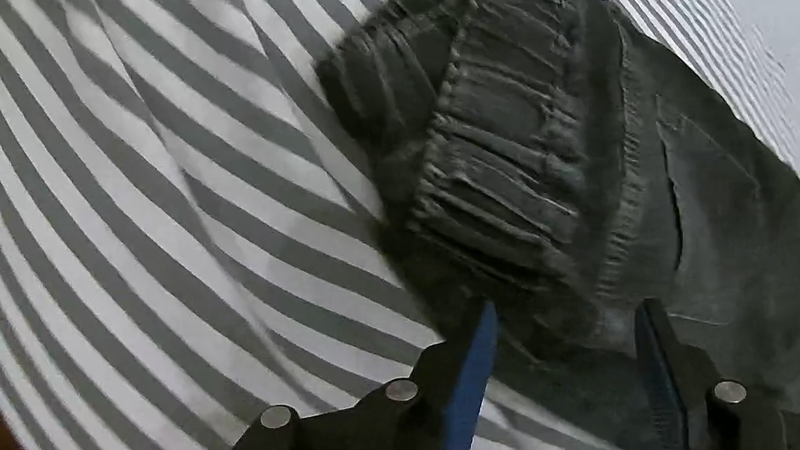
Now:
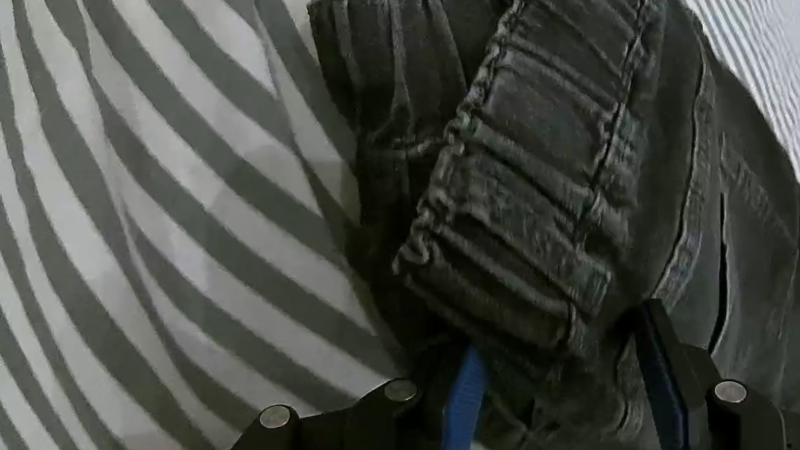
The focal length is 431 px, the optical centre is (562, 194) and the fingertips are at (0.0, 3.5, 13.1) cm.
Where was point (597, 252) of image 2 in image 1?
[561, 198]
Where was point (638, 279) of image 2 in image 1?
[599, 214]
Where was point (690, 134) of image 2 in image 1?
[619, 99]
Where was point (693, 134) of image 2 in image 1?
[622, 98]
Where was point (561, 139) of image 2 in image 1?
[514, 119]
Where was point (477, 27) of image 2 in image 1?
[438, 56]
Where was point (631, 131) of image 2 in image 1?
[569, 105]
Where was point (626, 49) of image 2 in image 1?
[553, 45]
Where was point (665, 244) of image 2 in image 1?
[616, 184]
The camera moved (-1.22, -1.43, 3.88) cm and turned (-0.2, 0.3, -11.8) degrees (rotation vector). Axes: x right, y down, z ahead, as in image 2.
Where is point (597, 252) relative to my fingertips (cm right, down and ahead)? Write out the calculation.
Match in image 1: (561, 198)
Lens distortion: small
Without the rotation = (561, 198) rotated by (0.2, -0.3, 11.8) degrees = (558, 196)
Disparity in y = 196 − 252 = -56 px
Pixels from centre = 196 − 194 = 2 px
Depth = (focal length × move down − pixels from centre × move ahead) ÷ disparity = (431 × (-1.43) − 2 × 3.88) ÷ (-56) = (-616.33 − 7.76) ÷ (-56) = -624.09 ÷ (-56) = 11.1 cm
Right of the camera = (x − centre x) × depth ÷ focal length = (597 − 562) × 11.1 ÷ 431 = 0.9 cm
Down from the camera = (y − centre y) × depth ÷ focal length = (252 − 194) × 11.1 ÷ 431 = 1.5 cm
From the fingertips = (right, down, depth) − fingertips = (0.9, 1.5, 11.1) − (0.0, 3.5, 13.1) = (0.9, -2.0, -2.0) cm
Is that point where the fingertips would close? no
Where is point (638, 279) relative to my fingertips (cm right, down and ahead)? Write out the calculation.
Match in image 1: (599, 214)
Lens distortion: small
Without the rotation = (599, 214) rotated by (0.2, -0.3, 11.8) degrees = (592, 219)
Disparity in y = 219 − 279 = -60 px
Pixels from centre = 219 − 194 = 25 px
Depth = (focal length × move down − pixels from centre × move ahead) ÷ disparity = (431 × (-1.43) − 25 × 3.88) ÷ (-60) = (-616.33 − 97) ÷ (-60) = -713.33 ÷ (-60) = 11.9 cm
Right of the camera = (x − centre x) × depth ÷ focal length = (638 − 562) × 11.9 ÷ 431 = 2.1 cm
Down from the camera = (y − centre y) × depth ÷ focal length = (279 − 194) × 11.9 ÷ 431 = 2.3 cm
From the fingertips = (right, down, depth) − fingertips = (2.1, 2.3, 11.9) − (0.0, 3.5, 13.1) = (2.1, -1.2, -1.2) cm
Is that point where the fingertips would close? maybe
